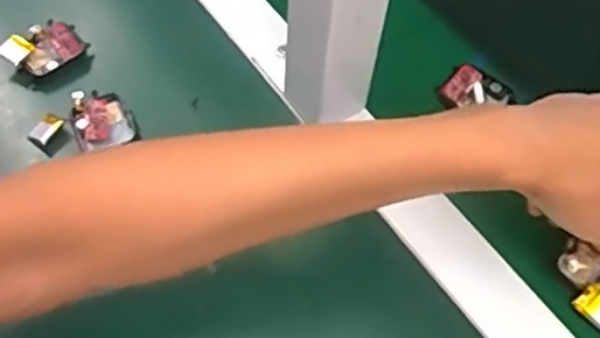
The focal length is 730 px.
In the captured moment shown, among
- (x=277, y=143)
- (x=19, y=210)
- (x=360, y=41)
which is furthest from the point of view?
(x=360, y=41)

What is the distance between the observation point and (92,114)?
462mm

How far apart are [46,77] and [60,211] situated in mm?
215

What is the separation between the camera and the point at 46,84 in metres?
0.487

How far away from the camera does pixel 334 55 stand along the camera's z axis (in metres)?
0.410

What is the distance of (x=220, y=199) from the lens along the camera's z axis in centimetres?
31.8

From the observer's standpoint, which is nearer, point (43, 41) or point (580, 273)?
point (580, 273)

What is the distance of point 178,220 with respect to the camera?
317mm

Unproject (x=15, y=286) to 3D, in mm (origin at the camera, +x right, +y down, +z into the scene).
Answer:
(-120, 50, 304)

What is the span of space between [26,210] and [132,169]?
0.153 feet

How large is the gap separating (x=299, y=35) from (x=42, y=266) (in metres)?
0.201

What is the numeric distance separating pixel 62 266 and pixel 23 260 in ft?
0.058

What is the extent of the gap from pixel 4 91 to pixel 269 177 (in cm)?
25.4

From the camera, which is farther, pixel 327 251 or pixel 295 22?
pixel 327 251

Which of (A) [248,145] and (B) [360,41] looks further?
(B) [360,41]

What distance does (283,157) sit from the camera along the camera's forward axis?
1.053 feet

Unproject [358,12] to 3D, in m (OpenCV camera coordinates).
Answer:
(0.031, -0.084, 0.392)

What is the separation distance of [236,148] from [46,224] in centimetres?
8.7

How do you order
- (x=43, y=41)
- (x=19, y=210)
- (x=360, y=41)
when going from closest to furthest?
(x=19, y=210), (x=360, y=41), (x=43, y=41)

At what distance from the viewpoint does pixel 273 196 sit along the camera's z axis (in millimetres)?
323

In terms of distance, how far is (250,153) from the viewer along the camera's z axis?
322mm

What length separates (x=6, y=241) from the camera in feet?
0.963

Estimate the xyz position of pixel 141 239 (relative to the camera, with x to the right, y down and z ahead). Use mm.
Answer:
(-69, 31, 317)
